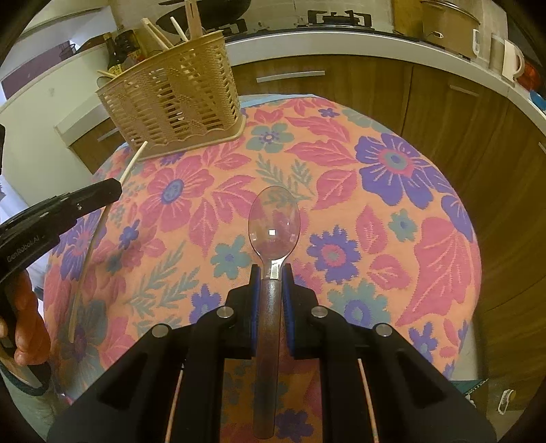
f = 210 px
<question>How much extra depth does the point at 255,87 have over the spoon @ 274,221 (centimetres)? Number only.</question>
<answer>24.8</answer>
<question>the depth at the point at 362,120 (centimetres)? Number only.</question>
<answer>24.9</answer>
<question>Depth of the point at 380,93 from the viewer (centimetres)? Number only.</question>
<answer>38.8</answer>
<question>Which of the point at 147,279 and the point at 268,230 is at the greater distance from the camera?</question>
<answer>point at 147,279</answer>
<question>How far from the camera would you say the point at 313,141 is (centimetres)? Number only.</question>
<answer>23.3</answer>
<question>How far is it from the point at 313,141 over to the spoon @ 274,221 (centimetres)? Number only.</question>
<answer>14.3</answer>
<question>How far apart are the point at 147,279 and the point at 255,87 in real space, point to point (centimetres)? Number only.</question>
<answer>41.8</answer>
<question>Judging from the image, how far is the point at 268,230 from the point at 396,275 (centimetres)? Number only.</question>
<answer>10.2</answer>
